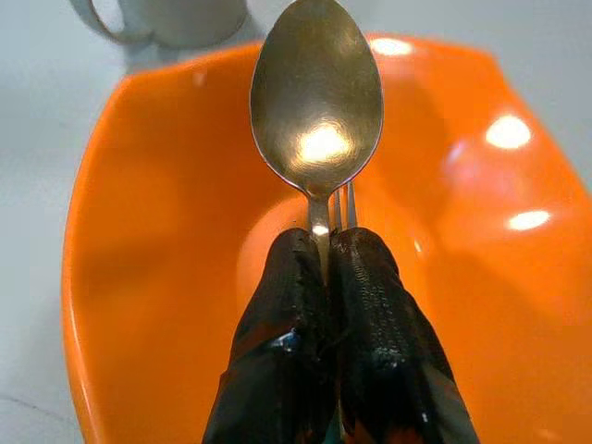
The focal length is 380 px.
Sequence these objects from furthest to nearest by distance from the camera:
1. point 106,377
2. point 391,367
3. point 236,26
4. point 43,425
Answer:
1. point 236,26
2. point 43,425
3. point 106,377
4. point 391,367

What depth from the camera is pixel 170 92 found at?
0.449 feet

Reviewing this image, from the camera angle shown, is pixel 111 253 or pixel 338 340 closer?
pixel 338 340

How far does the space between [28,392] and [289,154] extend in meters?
0.14

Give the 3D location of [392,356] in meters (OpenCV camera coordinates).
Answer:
(0.015, 0.021, 0.058)

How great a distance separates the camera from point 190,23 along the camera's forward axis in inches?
8.47

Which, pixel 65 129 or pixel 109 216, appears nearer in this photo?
pixel 109 216

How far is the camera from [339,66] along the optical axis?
0.371ft

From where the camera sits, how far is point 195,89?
0.14m

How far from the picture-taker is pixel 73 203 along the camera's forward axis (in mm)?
122

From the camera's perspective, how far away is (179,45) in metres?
0.22

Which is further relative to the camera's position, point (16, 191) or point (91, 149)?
point (16, 191)

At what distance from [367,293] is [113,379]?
0.277ft

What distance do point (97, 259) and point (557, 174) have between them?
18.1cm

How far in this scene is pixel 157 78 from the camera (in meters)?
0.13

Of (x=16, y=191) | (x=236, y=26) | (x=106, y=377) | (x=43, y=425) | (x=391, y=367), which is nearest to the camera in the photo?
(x=391, y=367)

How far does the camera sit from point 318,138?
11.5cm

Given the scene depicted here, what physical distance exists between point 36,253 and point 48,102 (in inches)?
3.31

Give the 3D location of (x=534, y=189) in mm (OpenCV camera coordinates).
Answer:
(103, -13, 160)

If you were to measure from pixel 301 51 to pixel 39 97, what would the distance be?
15.9 cm

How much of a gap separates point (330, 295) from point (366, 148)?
0.180 feet

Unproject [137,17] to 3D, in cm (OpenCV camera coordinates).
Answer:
(-8.8, -11.5, 21.3)

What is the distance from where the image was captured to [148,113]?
0.14m
